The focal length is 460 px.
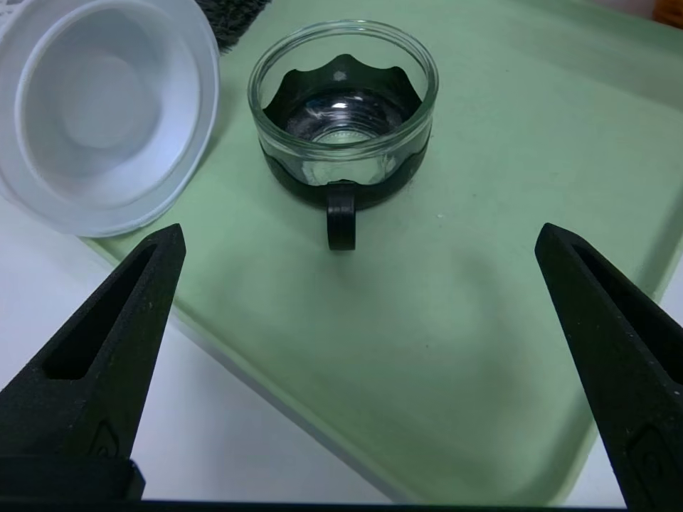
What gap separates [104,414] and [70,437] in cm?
1.0

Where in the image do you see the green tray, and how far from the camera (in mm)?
(536, 141), 231 mm

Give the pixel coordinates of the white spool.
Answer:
[80,121]

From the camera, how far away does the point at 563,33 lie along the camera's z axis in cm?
26.7

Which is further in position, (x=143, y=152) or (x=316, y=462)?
(x=143, y=152)

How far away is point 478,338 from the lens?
0.608ft

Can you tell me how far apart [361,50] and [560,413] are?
17.0 cm

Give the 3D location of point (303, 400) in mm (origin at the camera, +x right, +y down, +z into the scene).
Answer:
(-15, 55, 176)

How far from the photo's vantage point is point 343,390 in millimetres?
178

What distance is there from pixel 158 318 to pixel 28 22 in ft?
0.352

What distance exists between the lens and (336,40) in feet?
0.674

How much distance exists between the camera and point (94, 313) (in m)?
0.084

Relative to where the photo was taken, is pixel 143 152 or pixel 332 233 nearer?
pixel 332 233

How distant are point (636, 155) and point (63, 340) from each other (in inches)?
9.70

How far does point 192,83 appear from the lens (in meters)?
0.202

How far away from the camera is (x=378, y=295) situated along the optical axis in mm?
196

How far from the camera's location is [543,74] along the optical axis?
25.3cm

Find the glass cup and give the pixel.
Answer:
[344,107]

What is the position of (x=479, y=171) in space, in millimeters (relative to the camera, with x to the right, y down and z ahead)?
(65, -40, 224)

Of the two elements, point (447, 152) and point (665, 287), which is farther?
point (447, 152)
